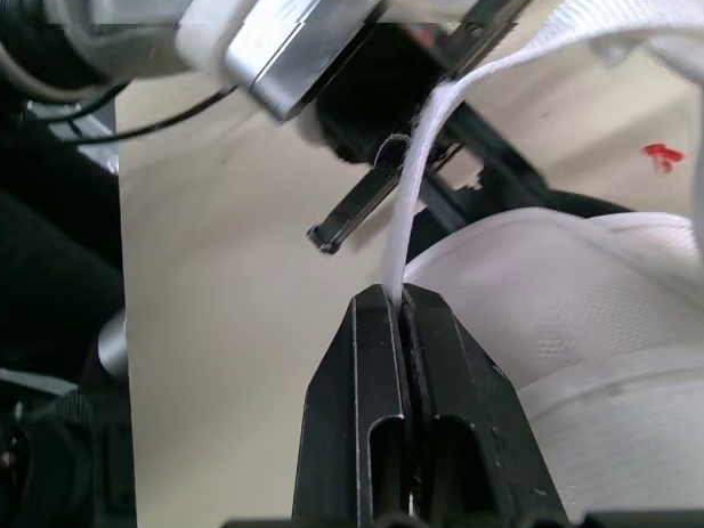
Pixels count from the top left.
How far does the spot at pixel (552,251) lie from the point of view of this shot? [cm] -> 10.6 centimetres or so.
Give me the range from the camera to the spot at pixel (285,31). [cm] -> That's 8.8 centimetres.
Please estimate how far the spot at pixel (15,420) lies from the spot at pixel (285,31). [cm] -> It's about 31.4 centimetres.
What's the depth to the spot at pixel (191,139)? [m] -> Maybe 0.275 metres.
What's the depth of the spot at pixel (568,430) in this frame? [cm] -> Looks like 7.6 centimetres.
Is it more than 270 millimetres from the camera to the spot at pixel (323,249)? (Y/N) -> N
